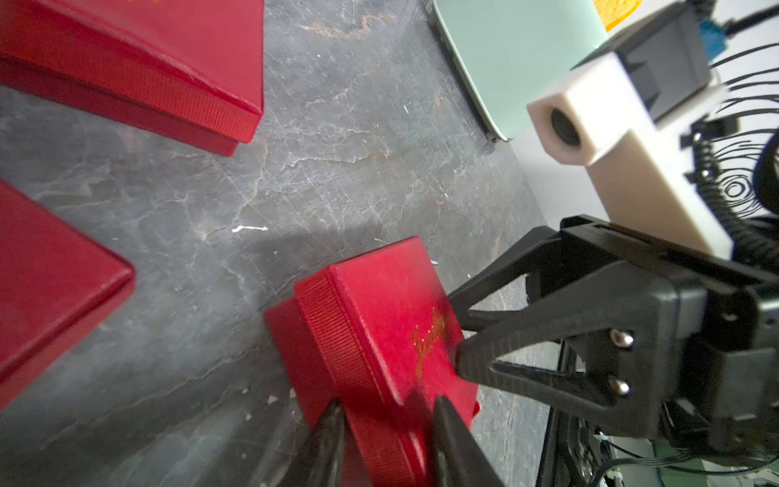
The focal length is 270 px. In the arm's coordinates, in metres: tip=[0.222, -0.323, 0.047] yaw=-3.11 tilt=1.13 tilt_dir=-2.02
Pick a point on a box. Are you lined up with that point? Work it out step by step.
Box: pixel (379, 320)
Going straight down, the gripper lands at: (387, 400)
Offset right in the picture ≈ -0.011 m
Offset up in the picture ≈ 0.023 m
Picture right, in the arm's axes = (cos(yaw), sin(yaw)) = (cos(-3.11), sin(-3.11)) = (-1.000, -0.032)
Picture up, in the arm's axes = (-sin(yaw), cos(yaw)) = (0.032, -1.000)
Move = offset right × picture right + offset up × picture up = -0.011 × (-1.000, -0.032) + 0.023 × (0.032, -1.000) = (0.012, -0.023) m
Goal = tip + move = (0.222, -0.323) + (0.012, -0.023) = (0.234, -0.346) m
Distance to move = √(0.012² + (-0.023)²) = 0.026 m
Lined up (within 0.02 m)? 0.026 ≥ 0.02, so no
